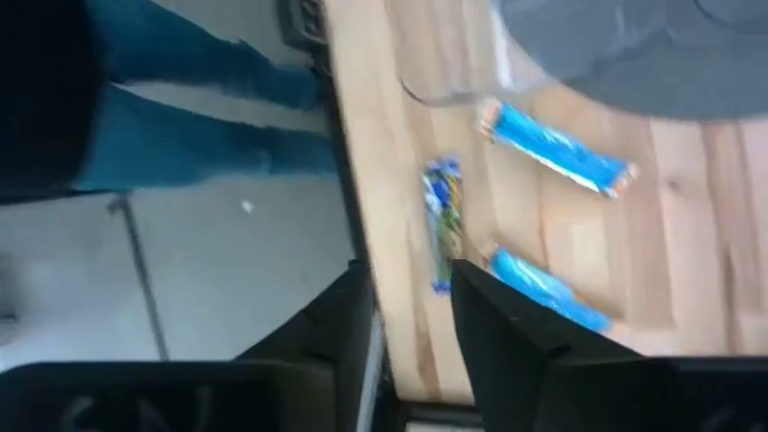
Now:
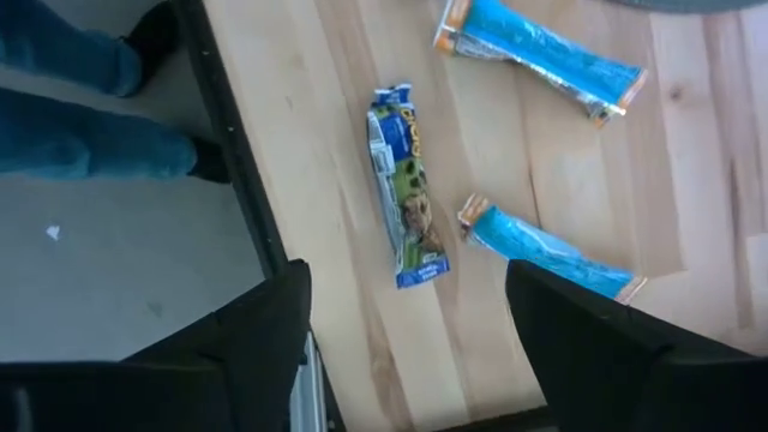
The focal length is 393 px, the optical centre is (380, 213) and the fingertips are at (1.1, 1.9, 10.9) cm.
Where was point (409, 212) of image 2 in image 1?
[443, 244]
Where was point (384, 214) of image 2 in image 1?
[431, 241]
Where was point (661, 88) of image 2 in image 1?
[659, 178]
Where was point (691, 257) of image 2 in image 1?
[682, 320]
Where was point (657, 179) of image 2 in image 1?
[651, 249]
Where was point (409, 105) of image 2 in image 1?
[455, 174]
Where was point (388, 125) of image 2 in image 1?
[437, 186]
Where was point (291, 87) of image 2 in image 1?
[383, 148]
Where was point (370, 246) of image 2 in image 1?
[421, 260]
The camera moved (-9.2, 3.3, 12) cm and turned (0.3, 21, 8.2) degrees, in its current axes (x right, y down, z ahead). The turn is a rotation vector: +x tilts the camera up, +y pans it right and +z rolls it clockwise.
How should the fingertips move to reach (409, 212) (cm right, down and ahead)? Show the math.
Match in image 1: (443, 244)
Lens distortion: small
With the camera's turn undone = (443, 244) rotated by (-0.3, -21, -8.2) degrees = (302, 247)
Shift in x = 302 - 409 = -107 px
Pixels from centre = 302 - 380 = -78 px
Depth = (focal length · move right - pixels from centre · move ahead) / shift = (393 · (-9.2) - (-78) · 12) / (-107) = (-3615.6 - (-936)) / (-107) = -2679.6 / (-107) = 25.0 cm
Right of the camera = (x - centre x) · depth / focal length = (409 - 380) · 25.0 / 393 = 1.8 cm
Down from the camera = (y - centre y) · depth / focal length = (212 - 213) · 25.0 / 393 = -0.1 cm
Offset = (right, down, depth) - fingertips = (1.8, -0.1, 25.0) - (1.1, 1.9, 10.9) = (0.7, -2.0, 14.1) cm
Would closing now pinch that exact spot? no
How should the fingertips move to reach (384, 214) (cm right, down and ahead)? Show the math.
Match in image 1: (431, 241)
Lens distortion: small
With the camera's turn undone = (431, 241) rotated by (-0.3, -21, -8.2) degrees = (289, 246)
Shift in x = 289 - 384 = -95 px
Pixels from centre = 289 - 380 = -91 px
Depth = (focal length · move right - pixels from centre · move ahead) / shift = (393 · (-9.2) - (-91) · 12) / (-95) = (-3615.6 - (-1092)) / (-95) = -2523.6 / (-95) = 26.6 cm
Right of the camera = (x - centre x) · depth / focal length = (384 - 380) · 26.6 / 393 = 0.3 cm
Down from the camera = (y - centre y) · depth / focal length = (214 - 213) · 26.6 / 393 = 0.1 cm
Offset = (right, down, depth) - fingertips = (0.3, 0.1, 26.6) - (1.1, 1.9, 10.9) = (-0.8, -1.8, 15.7) cm
Would closing now pinch that exact spot? no
